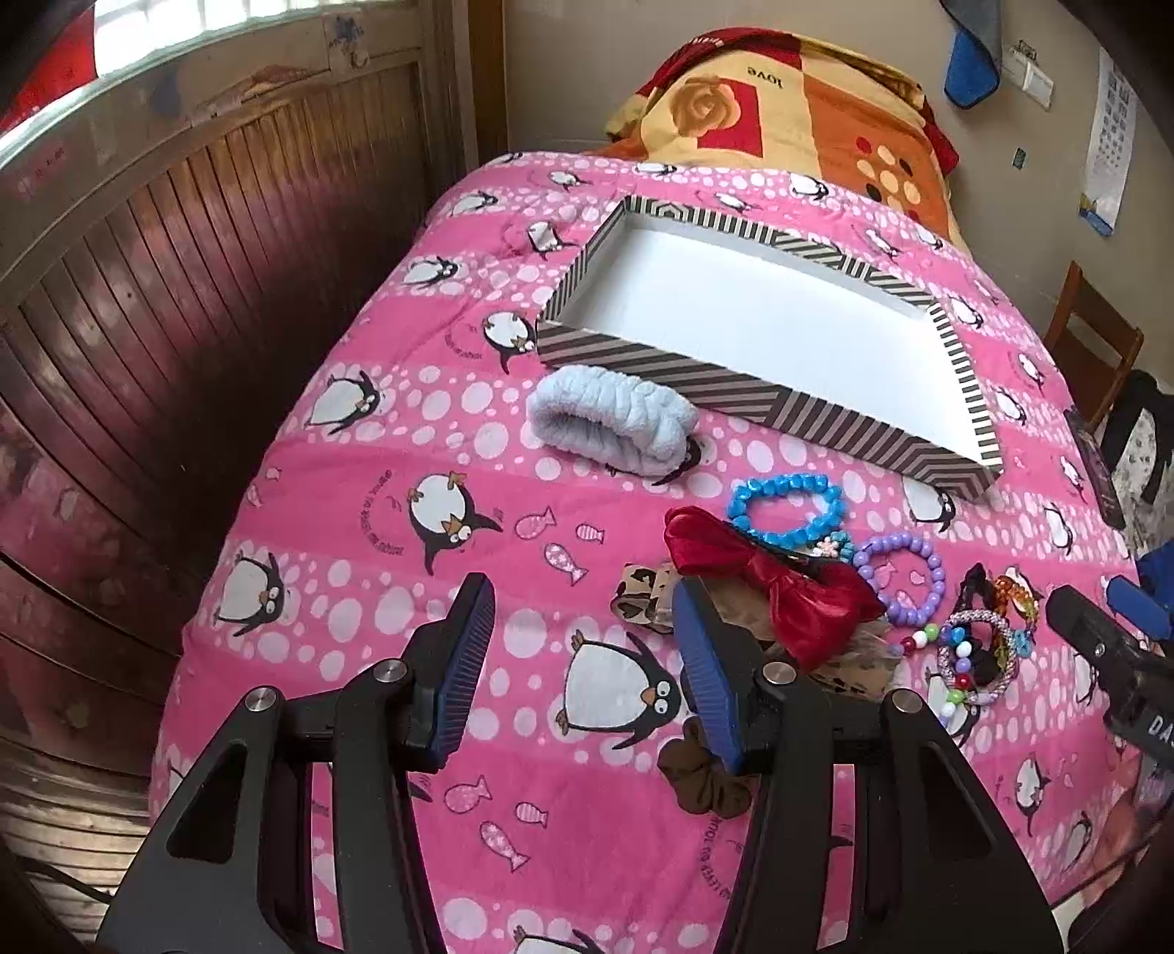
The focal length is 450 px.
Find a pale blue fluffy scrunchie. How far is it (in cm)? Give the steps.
Location: (625, 422)
Edge pixels: (533, 391), (686, 442)
Size in the image = √((686 − 533)² + (442 − 391)²) = 161 px
Real size ≈ 7.9 cm
Distance = focal length × real size / size in the image = 450 × 7.9 / 161 = 22.1 cm
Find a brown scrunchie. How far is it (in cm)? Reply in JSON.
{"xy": [703, 787], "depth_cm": 14.2}
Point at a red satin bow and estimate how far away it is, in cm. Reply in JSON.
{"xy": [817, 614], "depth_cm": 15.0}
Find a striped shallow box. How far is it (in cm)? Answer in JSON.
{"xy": [719, 389], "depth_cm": 24.6}
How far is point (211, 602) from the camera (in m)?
0.185
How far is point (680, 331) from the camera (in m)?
0.303
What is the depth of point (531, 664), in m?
0.183
